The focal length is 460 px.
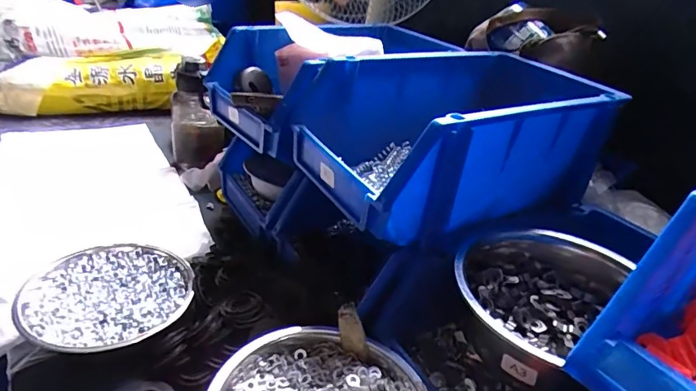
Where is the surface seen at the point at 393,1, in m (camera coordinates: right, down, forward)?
(0.099, -0.427, 1.004)

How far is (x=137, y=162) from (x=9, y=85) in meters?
0.302

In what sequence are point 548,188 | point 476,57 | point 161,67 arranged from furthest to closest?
1. point 161,67
2. point 476,57
3. point 548,188

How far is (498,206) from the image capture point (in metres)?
0.518

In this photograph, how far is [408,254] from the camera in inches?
18.49

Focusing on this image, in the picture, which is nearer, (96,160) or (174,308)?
(174,308)

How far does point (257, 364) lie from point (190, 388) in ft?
0.293

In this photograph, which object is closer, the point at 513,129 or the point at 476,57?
the point at 513,129

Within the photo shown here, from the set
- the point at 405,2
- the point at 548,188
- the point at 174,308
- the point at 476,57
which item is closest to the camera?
the point at 174,308

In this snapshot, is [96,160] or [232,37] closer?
[232,37]

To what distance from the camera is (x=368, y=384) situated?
1.370 feet

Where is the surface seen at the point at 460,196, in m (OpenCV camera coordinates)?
(0.113, 0.001, 0.458)

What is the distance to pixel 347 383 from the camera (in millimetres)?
415

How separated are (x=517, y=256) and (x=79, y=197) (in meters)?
0.961

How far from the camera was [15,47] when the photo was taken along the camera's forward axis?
1.030 m

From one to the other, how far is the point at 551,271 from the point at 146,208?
90.2 cm

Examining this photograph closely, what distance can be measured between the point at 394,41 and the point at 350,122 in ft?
0.951

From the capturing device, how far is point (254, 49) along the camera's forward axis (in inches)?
28.06

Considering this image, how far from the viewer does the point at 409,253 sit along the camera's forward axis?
18.50 inches

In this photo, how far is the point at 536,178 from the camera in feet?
1.726

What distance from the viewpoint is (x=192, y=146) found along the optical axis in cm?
92.5

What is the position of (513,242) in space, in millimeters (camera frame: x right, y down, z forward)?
(183, 52, 506)

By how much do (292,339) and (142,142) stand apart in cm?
73.7
